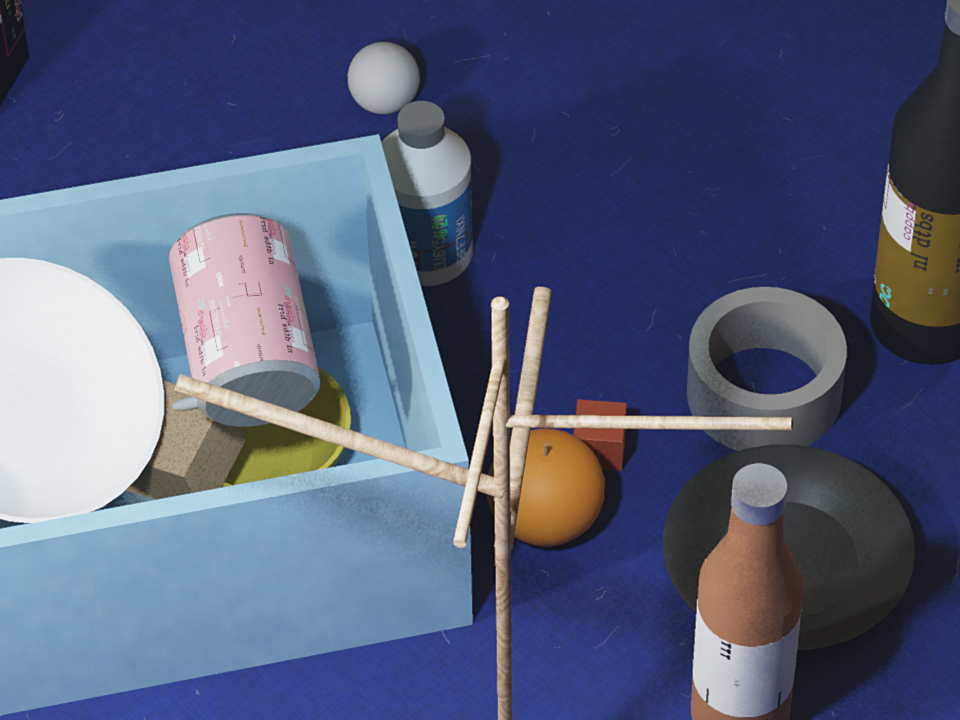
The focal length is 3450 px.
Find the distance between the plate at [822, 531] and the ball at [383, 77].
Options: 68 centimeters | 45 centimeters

45 centimeters

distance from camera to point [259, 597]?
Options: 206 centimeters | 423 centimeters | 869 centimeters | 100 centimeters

206 centimeters

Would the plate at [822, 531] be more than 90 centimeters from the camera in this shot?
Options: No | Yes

Yes

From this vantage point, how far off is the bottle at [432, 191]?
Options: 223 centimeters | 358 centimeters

223 centimeters

